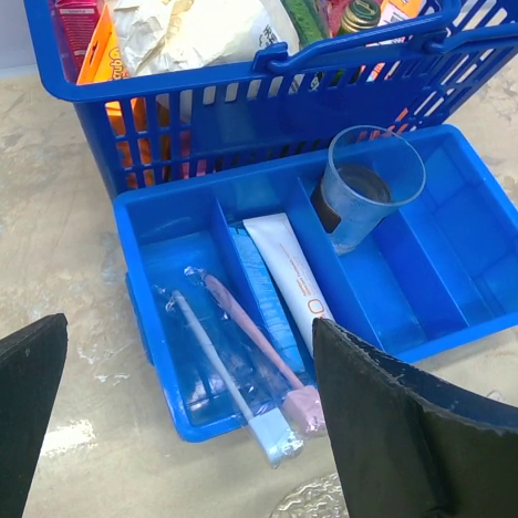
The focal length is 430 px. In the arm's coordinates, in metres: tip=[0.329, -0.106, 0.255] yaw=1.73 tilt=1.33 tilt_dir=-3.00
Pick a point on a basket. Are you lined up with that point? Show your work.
Basket: at (216, 120)
Where the gripper would land if it went straight down: (179, 403)
Offset right in the image ≈ 0.021 m
Offset up in the image ≈ 0.191 m
Image right, in the arm's axes = (cos(yaw), sin(yaw)) = (cos(1.73), sin(1.73)) = (-0.159, 0.987)
Image up, in the arm's axes = (-sin(yaw), cos(yaw)) = (-0.987, -0.159)
Move = offset right × image right + offset up × image up = 0.021 × (-0.159, 0.987) + 0.191 × (-0.987, -0.159) = (-0.192, -0.010) m
Goal = tip + move = (0.329, -0.106) + (-0.192, -0.010) = (0.137, -0.116) m
Distance to move = √((-0.192)² + (-0.010)²) = 0.192 m
Lined up (within 0.02 m)? 0.192 ≥ 0.02, so no
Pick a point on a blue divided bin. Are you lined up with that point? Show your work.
Blue divided bin: at (216, 198)
Where the gripper would land if it went straight down: (179, 403)
Offset right in the image ≈ 0.028 m
Offset up in the image ≈ 0.179 m
Image right, in the arm's axes = (cos(yaw), sin(yaw)) = (cos(1.73), sin(1.73)) = (-0.159, 0.987)
Image up, in the arm's axes = (-sin(yaw), cos(yaw)) = (-0.987, -0.159)
Move = offset right × image right + offset up × image up = 0.028 × (-0.159, 0.987) + 0.179 × (-0.987, -0.159) = (-0.181, -0.001) m
Goal = tip + move = (0.329, -0.106) + (-0.181, -0.001) = (0.148, -0.107) m
Distance to move = √((-0.181)² + (-0.001)²) = 0.181 m
Lined up (within 0.02 m)? 0.181 ≥ 0.02, so no
